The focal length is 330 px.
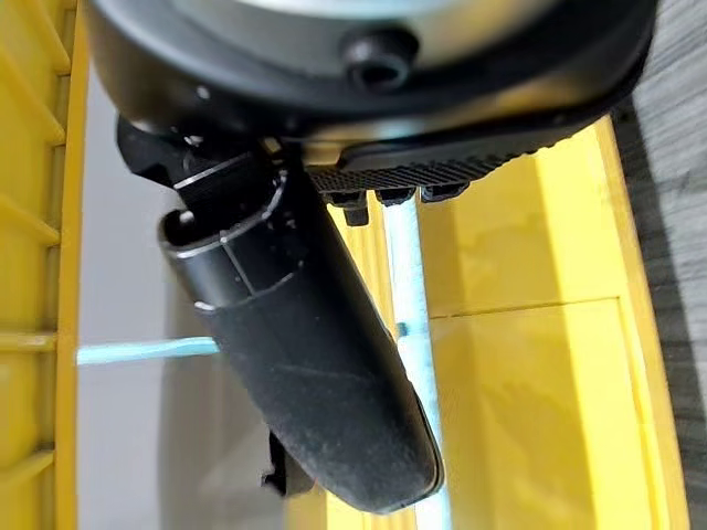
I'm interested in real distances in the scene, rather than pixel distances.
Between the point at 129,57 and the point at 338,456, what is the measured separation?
0.08 metres

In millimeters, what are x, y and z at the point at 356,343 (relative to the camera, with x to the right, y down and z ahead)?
(0, 14, 67)

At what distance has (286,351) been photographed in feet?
0.21

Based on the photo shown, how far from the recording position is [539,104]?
0.177 feet

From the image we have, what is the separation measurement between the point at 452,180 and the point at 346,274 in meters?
0.04

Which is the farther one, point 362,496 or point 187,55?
point 362,496

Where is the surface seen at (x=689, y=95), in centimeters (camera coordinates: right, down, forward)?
(51.8, -28.0, 50.3)

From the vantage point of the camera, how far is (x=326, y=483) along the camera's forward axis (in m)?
0.08

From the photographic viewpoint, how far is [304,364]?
6.5 cm

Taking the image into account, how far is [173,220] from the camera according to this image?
62mm

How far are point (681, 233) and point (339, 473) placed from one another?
70.2 cm

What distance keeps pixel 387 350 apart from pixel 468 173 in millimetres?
45

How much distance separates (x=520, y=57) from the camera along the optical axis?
4.7 cm

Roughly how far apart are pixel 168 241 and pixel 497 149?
2.54 inches

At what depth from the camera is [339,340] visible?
6.5 cm

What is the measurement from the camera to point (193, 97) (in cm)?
4.8

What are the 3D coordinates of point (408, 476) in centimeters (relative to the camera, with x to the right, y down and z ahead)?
(1.3, 5.0, 8.3)

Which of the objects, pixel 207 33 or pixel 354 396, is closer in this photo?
pixel 207 33

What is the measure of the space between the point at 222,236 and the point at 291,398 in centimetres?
3.5

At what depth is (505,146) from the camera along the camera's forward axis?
2.56 inches
